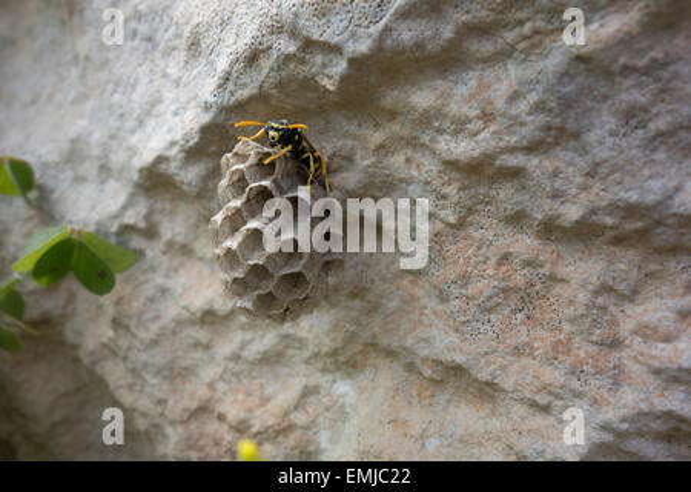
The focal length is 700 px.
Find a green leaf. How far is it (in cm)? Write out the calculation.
Position in the image: (109, 252)
Endpoints: (80, 236), (131, 265)
Size in the image = sqrt((131 - 80)**2 + (265 - 236)**2) = 59 px
Physical size ~ 1.3 cm
Depth = focal length * physical size / size in the image = 700 * 1.3 / 59 = 15.4 cm
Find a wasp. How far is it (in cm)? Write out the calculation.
Position in the image: (292, 146)
Endpoints: (238, 122), (327, 176)
Size in the image = sqrt((327 - 238)**2 + (176 - 122)**2) = 104 px
Physical size ~ 1.8 cm
Depth = focal length * physical size / size in the image = 700 * 1.8 / 104 = 12.1 cm
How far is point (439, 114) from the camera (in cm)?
12.2
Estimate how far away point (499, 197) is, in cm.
12.3
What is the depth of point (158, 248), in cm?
16.0
